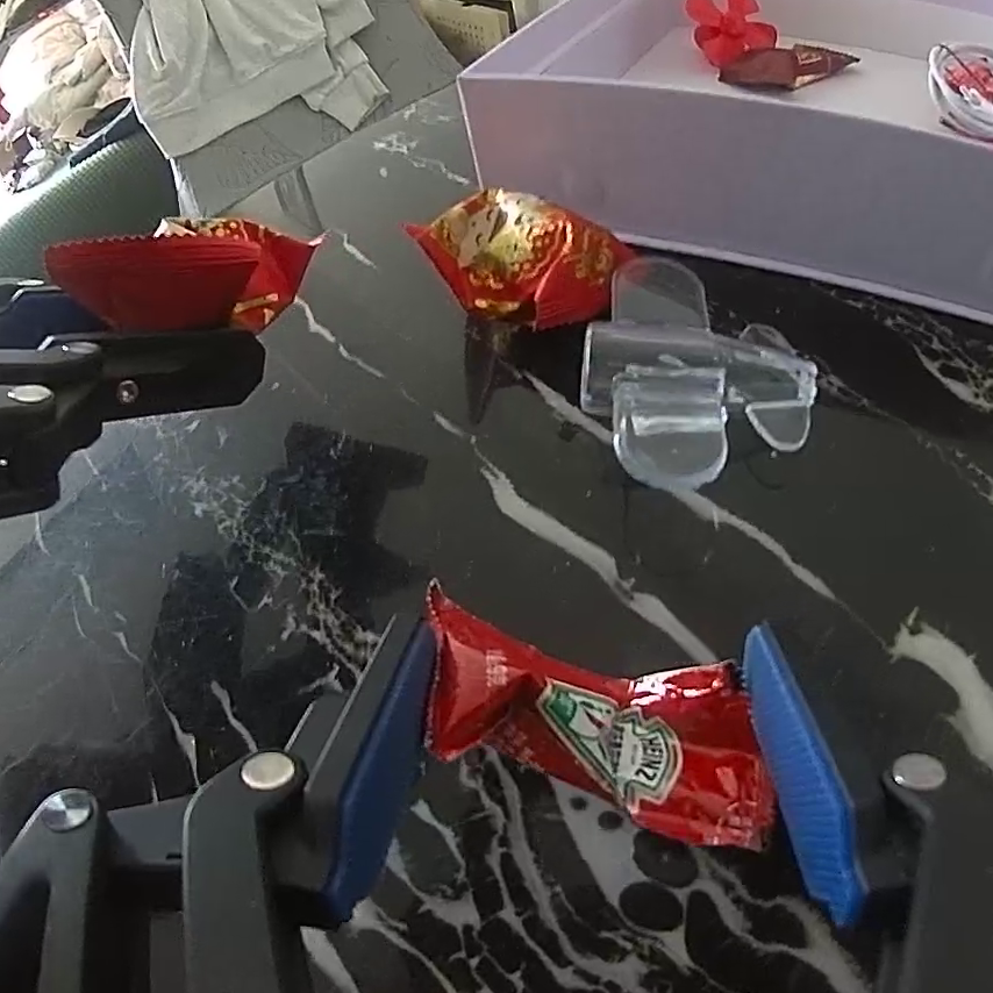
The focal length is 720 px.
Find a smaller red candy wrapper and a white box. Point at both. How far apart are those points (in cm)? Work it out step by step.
Smaller red candy wrapper: pixel (512, 255), depth ≈ 19.2 cm
White box: pixel (744, 161), depth ≈ 19.4 cm
Gap across the image ≈ 7.3 cm
Depth gap = 19.4 − 19.2 = 0.2 cm
Total distance = √(gap across the image² + depth gap²) = √(7.3² + 0.2²) = 7.3 cm
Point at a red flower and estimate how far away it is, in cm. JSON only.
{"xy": [724, 34], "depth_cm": 30.8}
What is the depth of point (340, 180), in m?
0.294
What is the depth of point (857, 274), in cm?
20.7
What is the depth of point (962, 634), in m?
0.139
